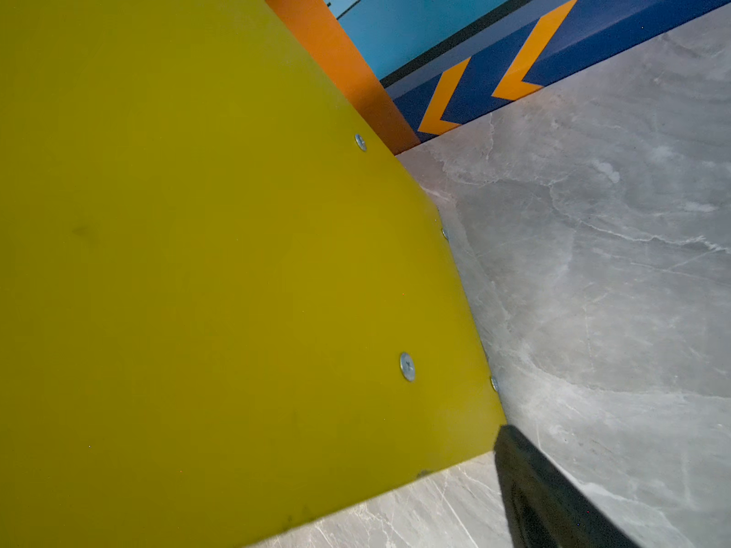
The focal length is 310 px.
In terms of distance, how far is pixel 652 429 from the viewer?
17.6cm

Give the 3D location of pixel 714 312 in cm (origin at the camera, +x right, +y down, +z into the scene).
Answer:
(20.0, 2.0, 17.4)

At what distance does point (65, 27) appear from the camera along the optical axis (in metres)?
0.063

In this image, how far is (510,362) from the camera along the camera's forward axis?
0.229m

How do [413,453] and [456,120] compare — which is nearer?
[413,453]

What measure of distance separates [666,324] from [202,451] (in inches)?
9.76

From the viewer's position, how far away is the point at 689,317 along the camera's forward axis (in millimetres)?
179

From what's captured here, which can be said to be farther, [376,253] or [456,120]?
[456,120]

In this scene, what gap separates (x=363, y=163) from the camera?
17.6cm

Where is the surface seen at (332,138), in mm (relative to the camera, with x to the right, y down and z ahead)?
(-16, -64, 153)

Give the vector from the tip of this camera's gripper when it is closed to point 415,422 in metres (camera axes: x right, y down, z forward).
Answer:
(0.018, 0.004, 0.021)

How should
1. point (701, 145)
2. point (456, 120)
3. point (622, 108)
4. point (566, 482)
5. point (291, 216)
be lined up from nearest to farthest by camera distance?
1. point (566, 482)
2. point (291, 216)
3. point (701, 145)
4. point (622, 108)
5. point (456, 120)

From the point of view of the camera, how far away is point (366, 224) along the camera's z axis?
146mm

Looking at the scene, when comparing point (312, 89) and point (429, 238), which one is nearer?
point (312, 89)

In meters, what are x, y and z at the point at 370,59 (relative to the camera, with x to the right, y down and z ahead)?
(0.005, -0.187, 0.280)

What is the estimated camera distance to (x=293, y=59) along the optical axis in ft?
0.493

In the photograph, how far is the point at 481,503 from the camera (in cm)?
21.6

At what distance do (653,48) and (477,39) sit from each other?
132 mm

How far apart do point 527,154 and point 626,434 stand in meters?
0.207

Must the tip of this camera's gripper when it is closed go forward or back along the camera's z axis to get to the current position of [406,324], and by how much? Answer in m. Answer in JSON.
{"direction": "forward", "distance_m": 0.046}

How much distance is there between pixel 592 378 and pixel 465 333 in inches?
3.24

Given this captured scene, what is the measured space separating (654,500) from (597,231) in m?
0.154

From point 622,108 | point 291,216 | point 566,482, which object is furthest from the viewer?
point 622,108

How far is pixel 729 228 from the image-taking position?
0.179 meters

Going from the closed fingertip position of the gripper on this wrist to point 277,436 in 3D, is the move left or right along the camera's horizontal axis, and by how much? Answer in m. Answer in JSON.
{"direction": "left", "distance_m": 0.019}

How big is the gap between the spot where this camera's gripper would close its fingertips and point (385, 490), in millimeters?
13

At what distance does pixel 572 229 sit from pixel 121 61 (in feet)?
0.873
